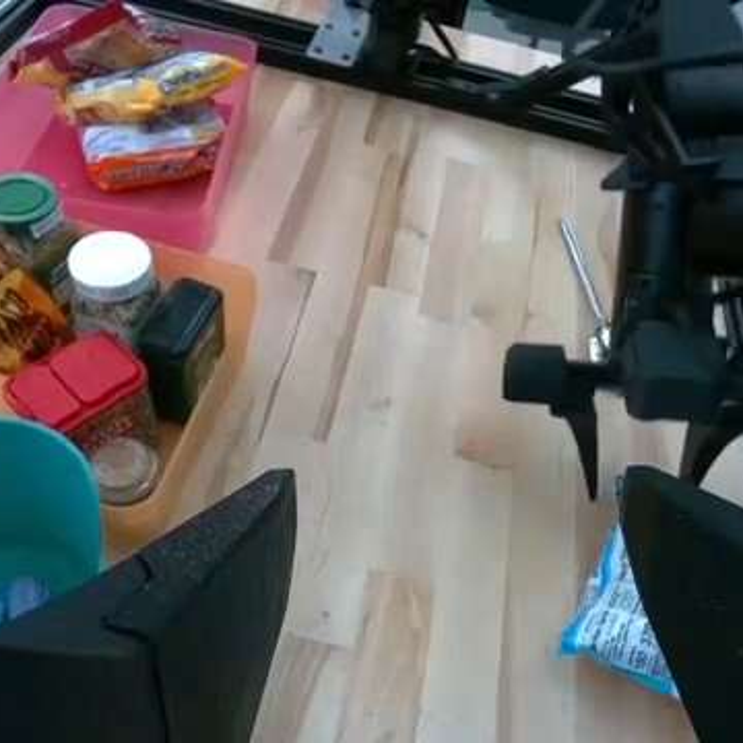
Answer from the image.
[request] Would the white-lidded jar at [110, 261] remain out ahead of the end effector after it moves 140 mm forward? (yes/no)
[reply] Yes
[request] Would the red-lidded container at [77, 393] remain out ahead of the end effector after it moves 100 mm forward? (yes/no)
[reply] Yes
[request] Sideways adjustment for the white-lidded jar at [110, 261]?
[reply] Estimate: 177 mm left.
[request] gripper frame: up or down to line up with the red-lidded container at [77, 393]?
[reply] It's down in the gripper's frame.
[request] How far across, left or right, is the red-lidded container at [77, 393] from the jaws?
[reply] Maybe 185 mm left.
